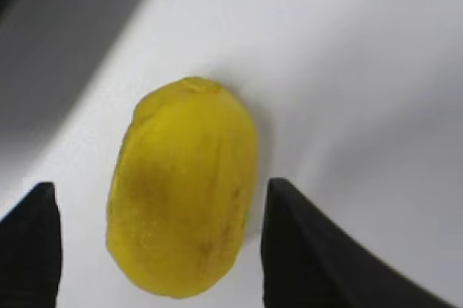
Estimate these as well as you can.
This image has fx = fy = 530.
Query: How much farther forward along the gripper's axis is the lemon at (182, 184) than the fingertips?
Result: 2.9 cm.
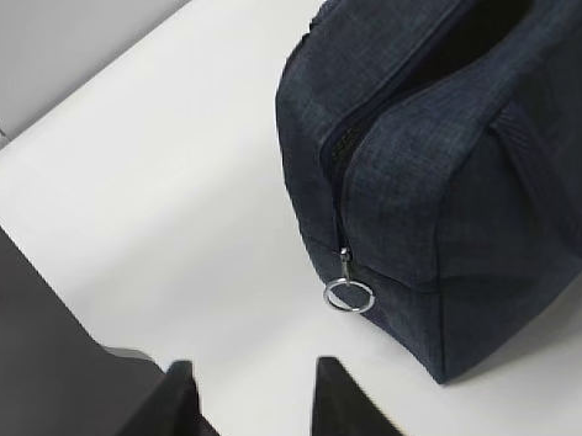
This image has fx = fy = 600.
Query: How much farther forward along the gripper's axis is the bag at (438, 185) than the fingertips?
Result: 13.2 cm.
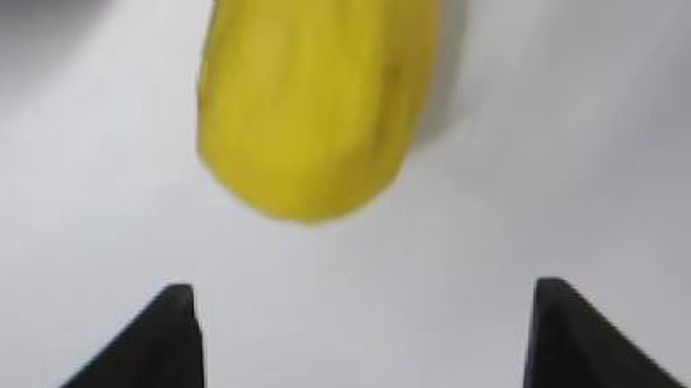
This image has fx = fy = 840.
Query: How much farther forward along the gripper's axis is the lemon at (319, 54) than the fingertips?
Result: 6.0 cm.
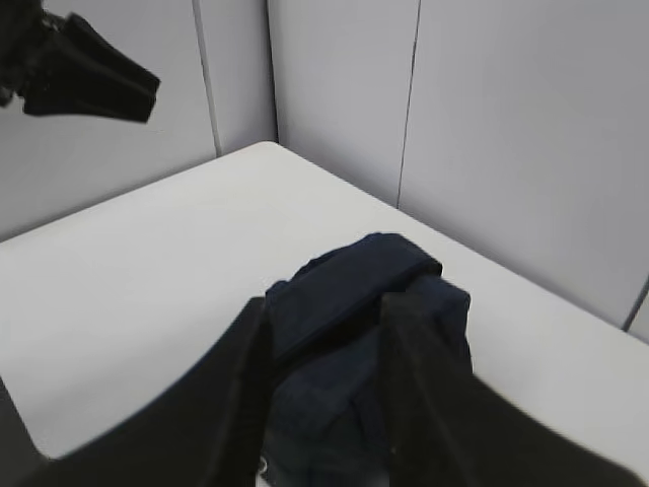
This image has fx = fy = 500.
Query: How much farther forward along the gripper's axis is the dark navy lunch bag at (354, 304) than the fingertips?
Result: 22.4 cm.
